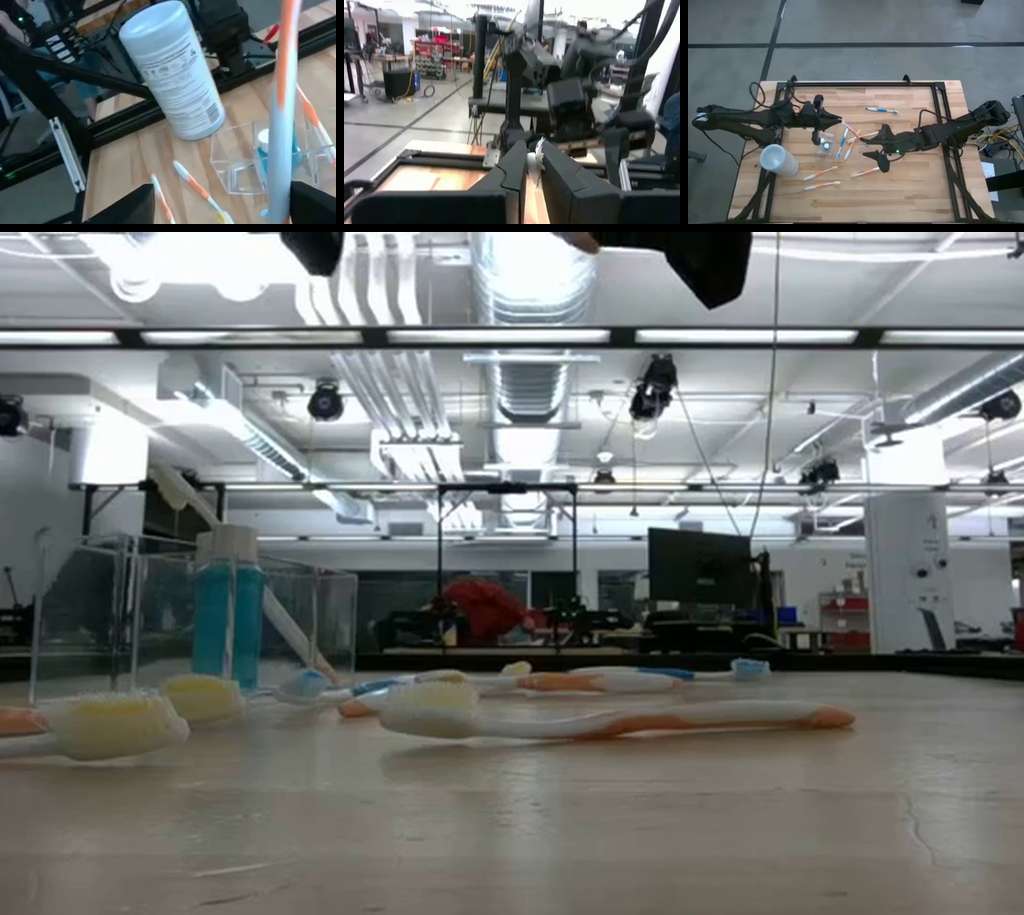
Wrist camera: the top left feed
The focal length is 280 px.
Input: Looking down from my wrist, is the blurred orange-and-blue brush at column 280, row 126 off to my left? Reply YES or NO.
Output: NO
